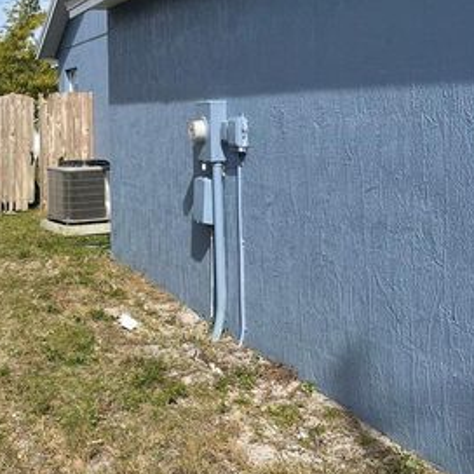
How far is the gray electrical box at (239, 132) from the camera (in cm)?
494.1
